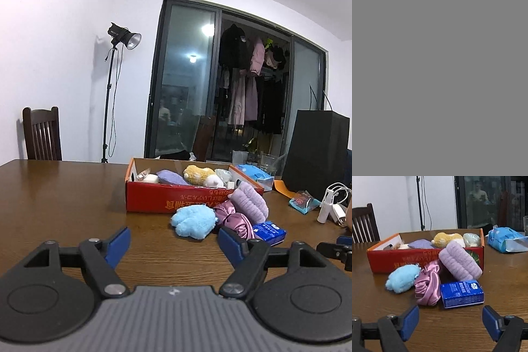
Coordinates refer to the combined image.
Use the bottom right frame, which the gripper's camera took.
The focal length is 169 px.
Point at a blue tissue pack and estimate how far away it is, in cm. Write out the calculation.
Position in the image: (462, 293)
Opposite edges: (441, 296), (482, 290)
Size in pixels = √((482 - 441)² + (296 - 290)²) = 41 px
Physical size ≈ 7.5 cm
Distance from the camera = focal length × physical size / size in pixels = 169 × 7.5 / 41 = 30.9 cm
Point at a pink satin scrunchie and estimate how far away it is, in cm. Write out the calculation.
Position in the image: (428, 287)
Opposite edges: (414, 281), (440, 283)
Size in pixels = √((440 - 414)² + (283 - 281)²) = 26 px
Physical size ≈ 5.0 cm
Distance from the camera = focal length × physical size / size in pixels = 169 × 5.0 / 26 = 32.5 cm
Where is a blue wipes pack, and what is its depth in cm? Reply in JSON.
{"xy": [507, 239], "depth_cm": 52.0}
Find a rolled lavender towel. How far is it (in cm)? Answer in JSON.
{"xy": [460, 262], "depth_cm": 35.1}
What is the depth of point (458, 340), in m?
0.229
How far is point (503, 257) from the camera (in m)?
0.506
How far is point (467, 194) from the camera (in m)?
1.963
